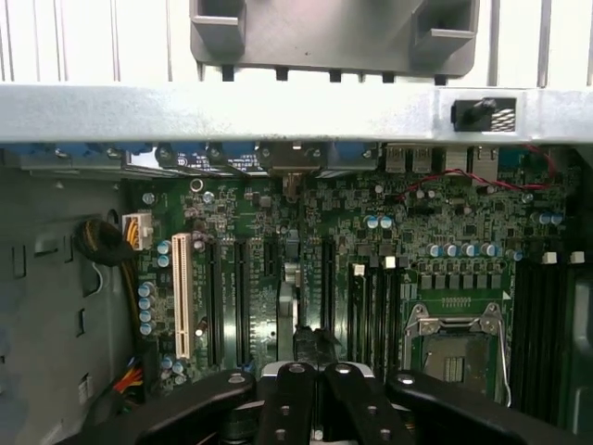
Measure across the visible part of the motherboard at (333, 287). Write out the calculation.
Physical size ≈ 27.2 cm
Opposite edges: (138, 300), (514, 276)
Apparent size = √((514 - 138)² + (300 - 276)²) = 377 px
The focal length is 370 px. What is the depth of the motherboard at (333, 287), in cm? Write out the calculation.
Depth = focal length · physical size / apparent size = 370 · 27.2 / 377 = 26.7 cm
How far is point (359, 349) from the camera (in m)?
0.266
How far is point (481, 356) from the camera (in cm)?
27.1
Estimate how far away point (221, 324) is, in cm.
26.2
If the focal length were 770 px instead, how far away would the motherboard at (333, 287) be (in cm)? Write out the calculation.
Depth = focal length · physical size / apparent size = 770 · 27.2 / 377 = 55.6 cm
